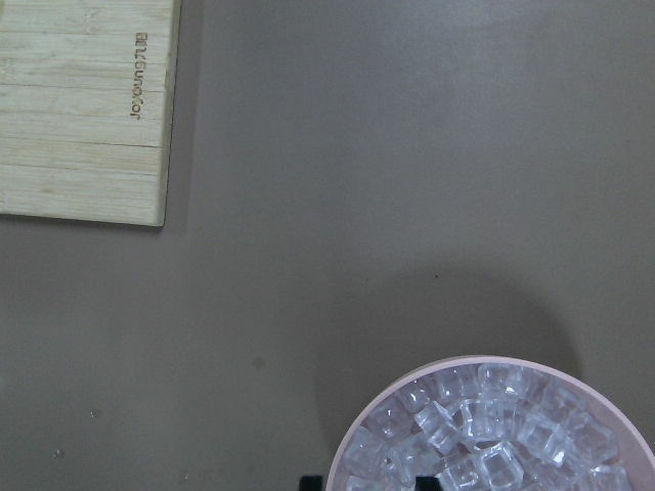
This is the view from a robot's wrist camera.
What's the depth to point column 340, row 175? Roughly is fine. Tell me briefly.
About 38 cm.
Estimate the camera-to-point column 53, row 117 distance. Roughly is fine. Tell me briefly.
40 cm from the camera.
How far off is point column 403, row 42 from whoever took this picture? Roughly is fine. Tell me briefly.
Somewhere near 38 cm.
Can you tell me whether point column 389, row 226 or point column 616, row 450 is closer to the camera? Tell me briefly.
Point column 616, row 450 is nearer the lens.
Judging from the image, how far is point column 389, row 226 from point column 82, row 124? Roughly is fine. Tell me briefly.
Looks like 27 cm.
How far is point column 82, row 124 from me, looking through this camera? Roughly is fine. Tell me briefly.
Roughly 40 cm.
